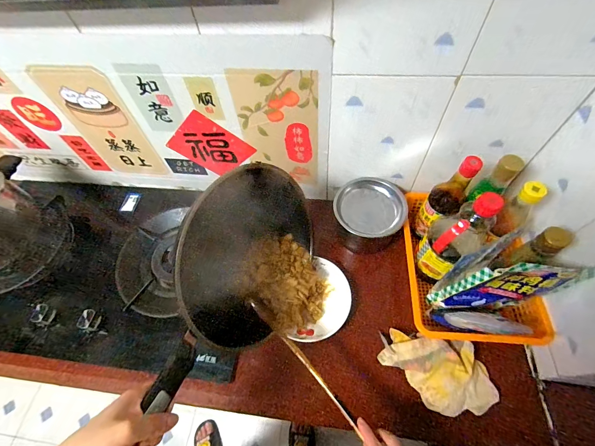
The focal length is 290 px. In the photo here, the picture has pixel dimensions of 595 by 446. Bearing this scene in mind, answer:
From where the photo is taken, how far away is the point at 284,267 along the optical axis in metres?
0.62

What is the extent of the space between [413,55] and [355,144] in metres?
0.20

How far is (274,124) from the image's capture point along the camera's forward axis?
58.5 cm

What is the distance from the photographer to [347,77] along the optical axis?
1.576ft

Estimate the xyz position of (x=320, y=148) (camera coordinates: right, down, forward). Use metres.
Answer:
(0.049, -0.157, 0.624)

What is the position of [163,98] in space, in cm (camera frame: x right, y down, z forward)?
(-25.8, -24.0, 56.8)

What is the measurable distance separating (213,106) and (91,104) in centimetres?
26.5

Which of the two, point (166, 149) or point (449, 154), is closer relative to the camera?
point (449, 154)

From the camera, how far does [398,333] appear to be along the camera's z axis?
58.0 centimetres

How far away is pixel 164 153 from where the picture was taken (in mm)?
707

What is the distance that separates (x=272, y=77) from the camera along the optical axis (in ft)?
1.64

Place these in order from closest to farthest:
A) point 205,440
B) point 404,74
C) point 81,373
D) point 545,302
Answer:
point 404,74, point 545,302, point 81,373, point 205,440

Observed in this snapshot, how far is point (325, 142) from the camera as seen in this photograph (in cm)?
60.6

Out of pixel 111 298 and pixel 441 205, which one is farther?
pixel 111 298

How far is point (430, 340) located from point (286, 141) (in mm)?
478

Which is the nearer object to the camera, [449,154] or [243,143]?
[449,154]

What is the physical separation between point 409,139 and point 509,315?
0.41m

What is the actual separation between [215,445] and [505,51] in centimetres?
146.1

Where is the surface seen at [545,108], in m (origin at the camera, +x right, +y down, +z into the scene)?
(0.411, -0.191, 0.488)

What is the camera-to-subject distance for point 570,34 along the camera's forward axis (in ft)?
1.30

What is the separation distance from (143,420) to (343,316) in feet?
1.25

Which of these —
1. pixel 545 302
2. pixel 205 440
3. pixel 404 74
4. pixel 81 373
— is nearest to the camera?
pixel 404 74

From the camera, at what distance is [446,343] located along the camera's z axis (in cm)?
54.1
